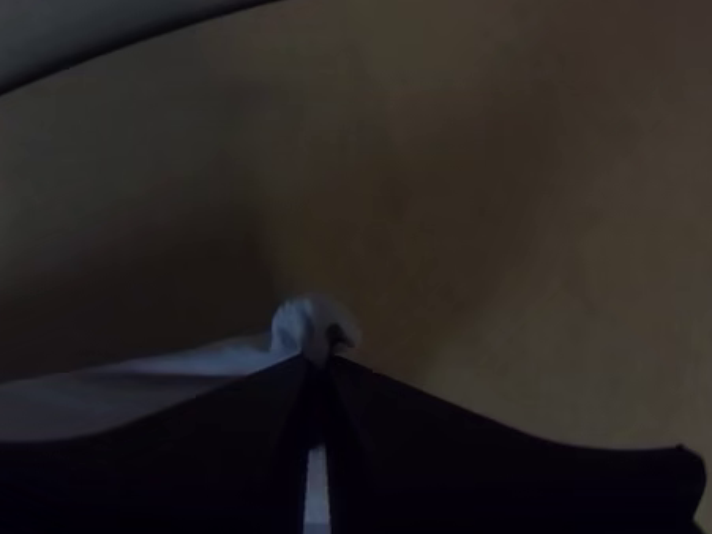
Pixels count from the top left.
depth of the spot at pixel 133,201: 190 mm
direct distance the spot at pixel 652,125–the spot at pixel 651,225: 43 mm
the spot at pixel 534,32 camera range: 200 mm
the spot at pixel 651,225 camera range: 191 mm
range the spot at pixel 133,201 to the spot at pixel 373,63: 105 mm
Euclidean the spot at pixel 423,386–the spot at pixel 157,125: 138 mm
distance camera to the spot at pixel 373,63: 197 mm
